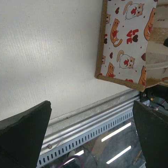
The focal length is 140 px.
(1) How far forward, along the gripper's axis, is the metal rail @ (84, 122) from the tips of the jaws? (in centimetres)
Solution: That'd be 9.7 centimeters.
(2) Relative to my gripper, is the metal rail @ (84, 122) on the left or the right?
Solution: Left for the metal rail @ (84, 122).
